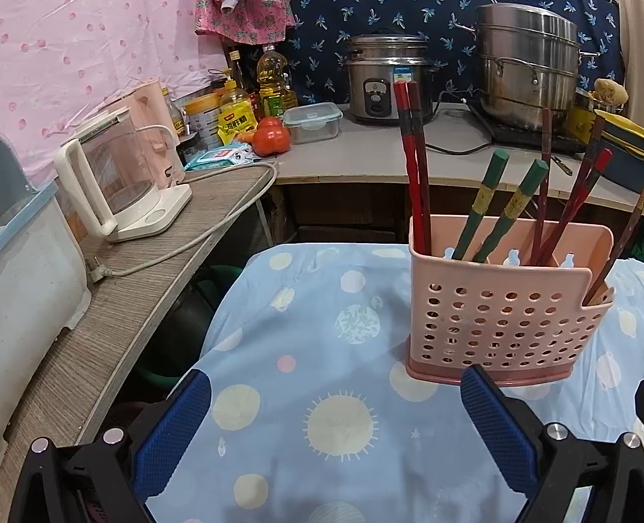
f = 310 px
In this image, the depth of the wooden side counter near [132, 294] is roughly 352 mm.
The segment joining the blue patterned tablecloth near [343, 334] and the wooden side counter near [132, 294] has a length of 278 mm.
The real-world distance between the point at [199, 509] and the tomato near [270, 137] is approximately 710 mm.
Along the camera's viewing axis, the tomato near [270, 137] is 683 mm out.
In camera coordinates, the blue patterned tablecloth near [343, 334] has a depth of 330 mm.
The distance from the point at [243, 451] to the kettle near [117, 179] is 461 mm.
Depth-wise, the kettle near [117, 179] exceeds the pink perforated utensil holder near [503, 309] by 236 mm.
